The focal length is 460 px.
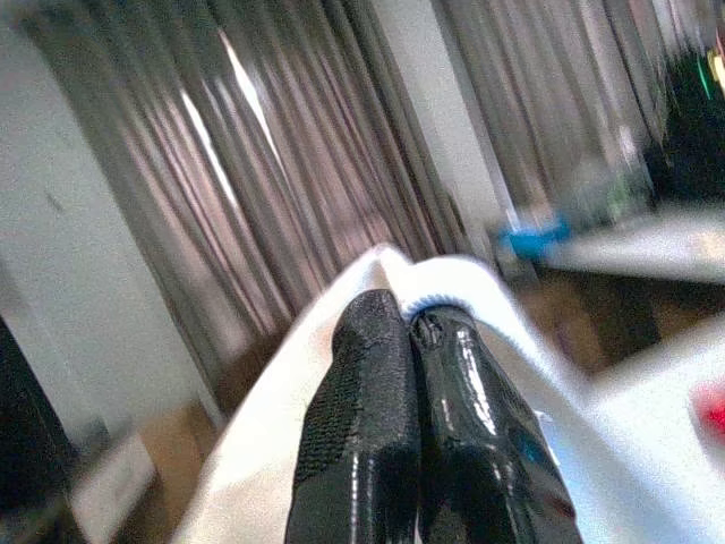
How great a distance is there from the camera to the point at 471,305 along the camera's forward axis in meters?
0.095

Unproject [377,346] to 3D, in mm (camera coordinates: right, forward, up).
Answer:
(2, 73, -11)

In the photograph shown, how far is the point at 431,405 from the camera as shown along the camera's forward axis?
0.066m

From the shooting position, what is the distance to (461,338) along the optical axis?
77mm

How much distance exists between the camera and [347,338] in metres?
0.077

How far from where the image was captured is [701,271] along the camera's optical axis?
879mm

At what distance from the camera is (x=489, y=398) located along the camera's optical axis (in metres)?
0.065

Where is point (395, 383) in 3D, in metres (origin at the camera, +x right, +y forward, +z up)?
(0.004, 0.067, -0.016)

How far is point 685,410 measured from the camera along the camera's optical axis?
56.4 centimetres

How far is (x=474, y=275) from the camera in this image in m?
0.102

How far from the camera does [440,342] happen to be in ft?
0.253

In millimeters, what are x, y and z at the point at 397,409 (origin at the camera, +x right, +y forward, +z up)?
(4, 63, -18)
